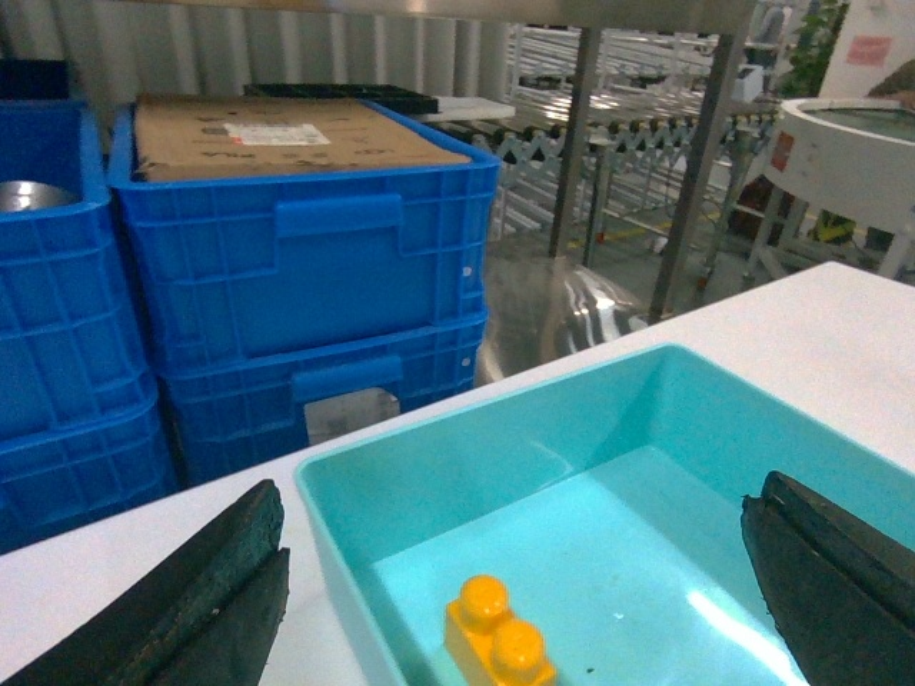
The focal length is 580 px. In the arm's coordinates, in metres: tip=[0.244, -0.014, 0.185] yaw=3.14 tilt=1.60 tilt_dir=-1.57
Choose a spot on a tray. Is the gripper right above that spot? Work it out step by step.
Tray: at (473, 413)
Going straight down, the gripper lands: below the picture
Offset right in the picture ≈ 0.002 m
Offset up in the picture ≈ 0.236 m
Picture right, in the arm's axes = (cos(yaw), sin(yaw)) = (cos(3.14), sin(3.14)) = (-1.000, 0.002)
Picture up, in the arm's axes = (-sin(yaw), cos(yaw)) = (-0.002, -1.000)
Move = offset right × picture right + offset up × picture up = 0.002 × (-1.000, 0.002) + 0.236 × (-0.002, -1.000) = (-0.002, -0.236) m
New position = tip + move = (0.244, -0.014) + (-0.002, -0.236) = (0.242, -0.250) m
Length of the move = √((-0.002)² + (-0.236)²) = 0.236 m
Lined up (within 0.02 m)? 0.236 ≥ 0.02, so no
